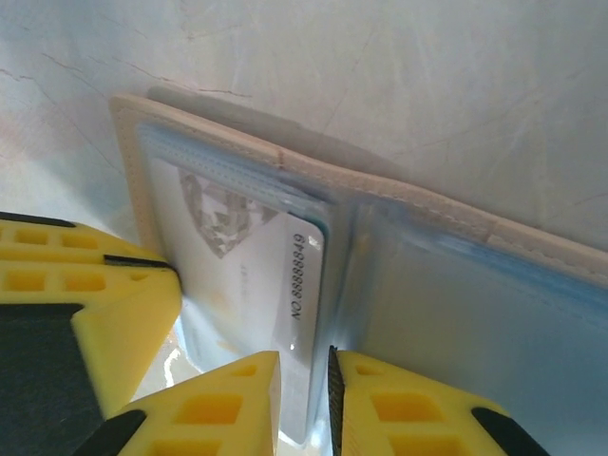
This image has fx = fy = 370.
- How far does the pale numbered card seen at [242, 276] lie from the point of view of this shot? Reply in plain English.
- 4.2in from the camera.
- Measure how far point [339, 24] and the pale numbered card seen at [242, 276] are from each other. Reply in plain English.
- 2.7in
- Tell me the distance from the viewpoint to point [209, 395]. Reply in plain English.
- Roughly 2.7in from the viewpoint.
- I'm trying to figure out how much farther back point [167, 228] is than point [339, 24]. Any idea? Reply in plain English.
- Roughly 2.1in farther from the camera.
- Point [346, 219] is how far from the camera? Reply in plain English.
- Roughly 3.2in from the viewpoint.
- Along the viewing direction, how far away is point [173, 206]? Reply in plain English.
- Roughly 4.4in.
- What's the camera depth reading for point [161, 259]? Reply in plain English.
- Somewhere near 4.9in.
